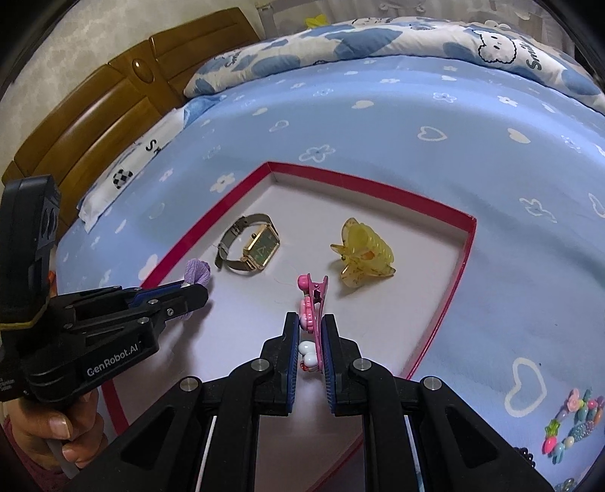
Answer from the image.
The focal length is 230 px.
Q: distance between the spot at <394, 104> and the spot at <238, 347>? (in millimeters) Digits only.
=> 378
I'd like to know which is nearer the camera: the pink hair clip near <314, 302> or the spot at <193, 236>.
=> pink hair clip near <314, 302>
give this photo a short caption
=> gripper sorting small accessories on a bed
Please tell me the depth of the spot at <255, 341> as seen from the camera. (in millimeters) Digits only.
=> 150
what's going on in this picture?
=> a black gripper holds a pink hair clip over a white box lid with red edges on a blue bed, with a watch and a yellow claw clip lying inside it and a second, hand-held gripper at the left.
Measure the spot at <238, 185> to the pink hair clip near <314, 302>, straight line. (in millimeters) Digits only.
=> 157
